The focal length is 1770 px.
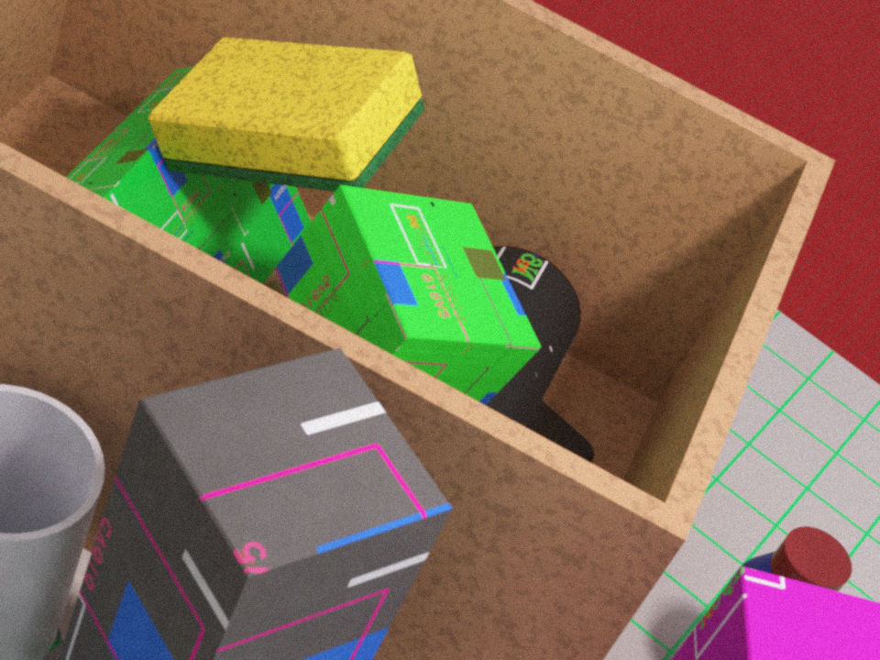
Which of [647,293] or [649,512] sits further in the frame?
[647,293]

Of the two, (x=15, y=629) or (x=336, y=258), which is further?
(x=336, y=258)

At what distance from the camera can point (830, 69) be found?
283.2 centimetres

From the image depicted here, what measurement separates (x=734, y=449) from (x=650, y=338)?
0.252 feet

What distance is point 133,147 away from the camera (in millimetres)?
773

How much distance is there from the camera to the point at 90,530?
0.720m

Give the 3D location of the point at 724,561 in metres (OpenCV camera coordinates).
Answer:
(0.136, 0.110, 0.844)

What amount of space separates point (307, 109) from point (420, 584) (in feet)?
0.666

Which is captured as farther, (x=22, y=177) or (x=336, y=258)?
(x=336, y=258)

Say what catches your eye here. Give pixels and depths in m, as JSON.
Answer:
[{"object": "sponge", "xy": [289, 114], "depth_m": 0.730}]

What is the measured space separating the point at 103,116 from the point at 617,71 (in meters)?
0.279

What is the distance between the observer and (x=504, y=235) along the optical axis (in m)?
0.873

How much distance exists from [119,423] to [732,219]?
1.009 feet

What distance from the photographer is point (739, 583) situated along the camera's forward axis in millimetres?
564

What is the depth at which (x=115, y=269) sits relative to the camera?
2.058ft

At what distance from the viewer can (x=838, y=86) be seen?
2.803 m

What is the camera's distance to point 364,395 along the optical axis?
564 millimetres

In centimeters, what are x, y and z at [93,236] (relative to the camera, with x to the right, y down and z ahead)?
(-12.2, -3.3, 62.2)
